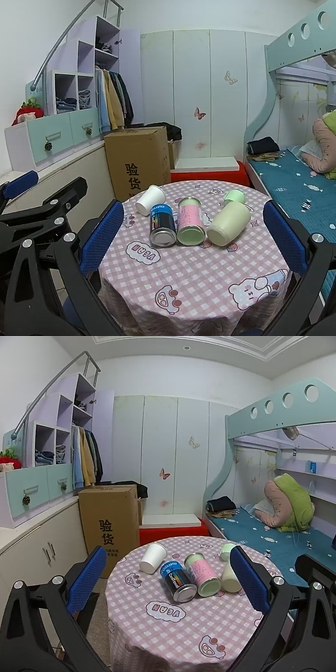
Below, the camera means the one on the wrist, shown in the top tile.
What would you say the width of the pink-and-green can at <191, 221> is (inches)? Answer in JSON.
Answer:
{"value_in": 2.4}
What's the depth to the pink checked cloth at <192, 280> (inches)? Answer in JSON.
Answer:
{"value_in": 11.3}
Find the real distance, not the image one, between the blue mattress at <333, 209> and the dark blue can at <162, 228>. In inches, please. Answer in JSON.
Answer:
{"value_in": 41.6}
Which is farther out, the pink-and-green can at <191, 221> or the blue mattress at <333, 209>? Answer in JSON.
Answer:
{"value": "blue mattress"}
